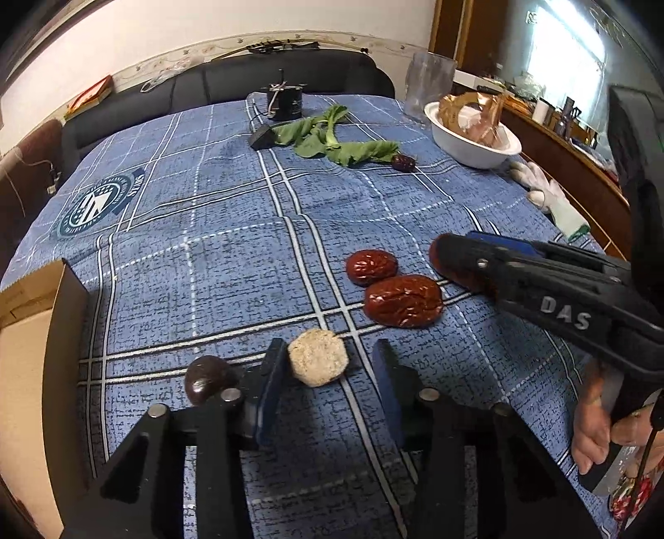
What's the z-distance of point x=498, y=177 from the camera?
0.269 metres.
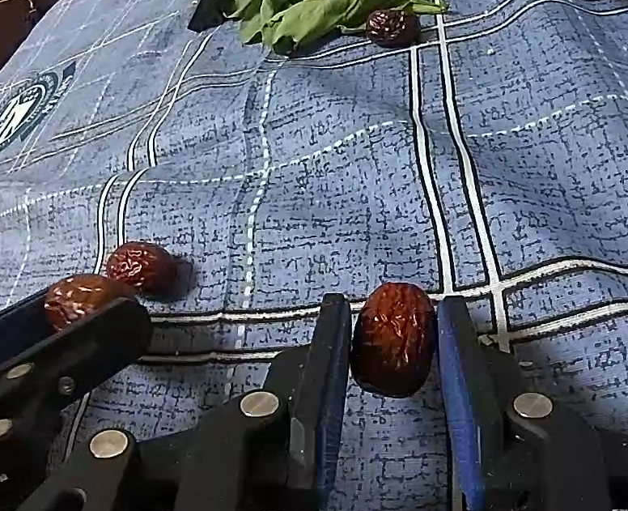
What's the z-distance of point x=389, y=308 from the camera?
0.122 metres.
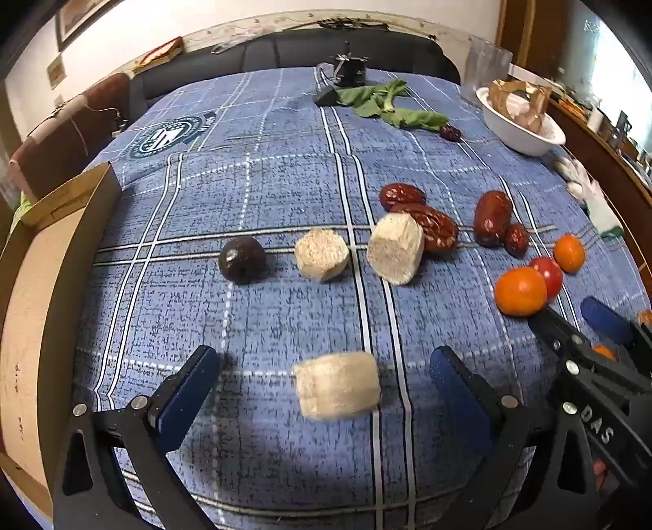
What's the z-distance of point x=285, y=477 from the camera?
0.080 metres.
